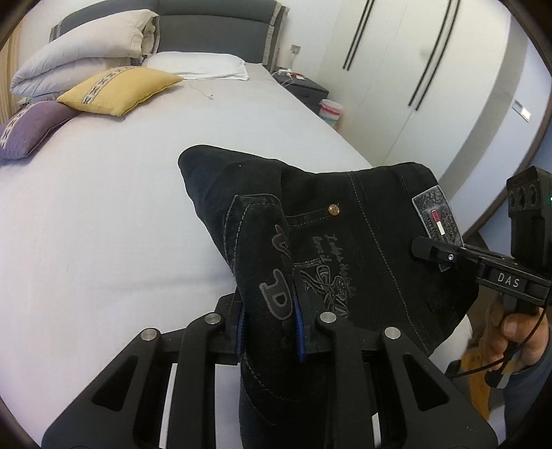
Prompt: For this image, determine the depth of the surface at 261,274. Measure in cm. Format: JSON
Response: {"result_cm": 10.0}

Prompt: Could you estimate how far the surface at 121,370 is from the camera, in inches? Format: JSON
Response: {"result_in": 1.8}

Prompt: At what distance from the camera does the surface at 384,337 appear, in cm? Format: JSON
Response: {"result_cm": 6.5}

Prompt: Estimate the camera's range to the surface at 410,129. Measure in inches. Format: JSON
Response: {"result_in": 45.3}

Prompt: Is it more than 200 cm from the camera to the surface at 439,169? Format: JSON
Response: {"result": false}

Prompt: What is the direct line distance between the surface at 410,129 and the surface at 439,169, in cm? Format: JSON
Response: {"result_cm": 35.8}

